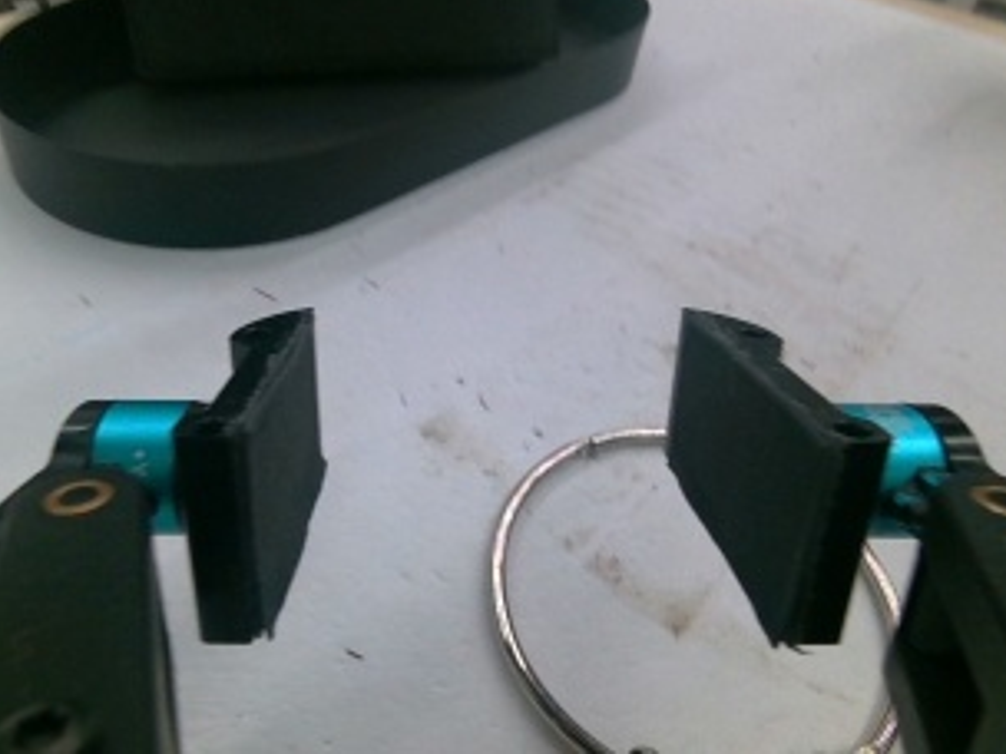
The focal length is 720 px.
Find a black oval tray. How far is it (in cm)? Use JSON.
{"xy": [167, 167], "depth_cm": 20.3}
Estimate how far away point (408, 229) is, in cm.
24.2
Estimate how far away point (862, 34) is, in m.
0.422
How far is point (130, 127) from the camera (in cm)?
27.6
